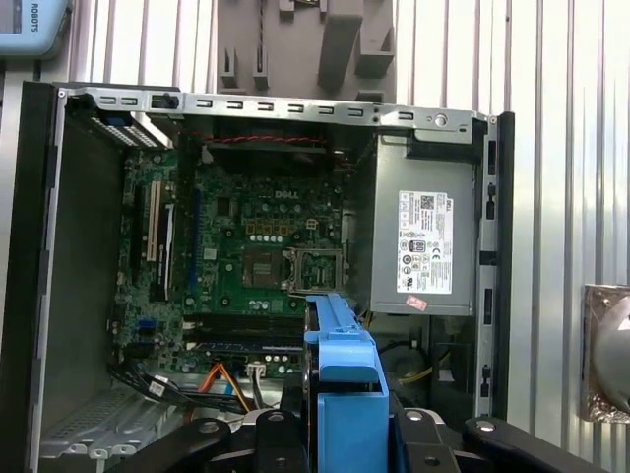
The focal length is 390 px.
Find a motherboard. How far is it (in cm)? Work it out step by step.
Position in the image: (228, 246)
Edge pixels: (119, 254), (343, 274)
Span in pixels = sqrt((343 - 119)**2 + (274 - 254)**2) = 225 px
Physical span ~ 24.5 cm
Depth = focal length * physical span / span in pixels = 390 * 24.5 / 225 = 42.5 cm
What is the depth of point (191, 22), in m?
0.462
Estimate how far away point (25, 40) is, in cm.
41.5
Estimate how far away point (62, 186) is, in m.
0.286
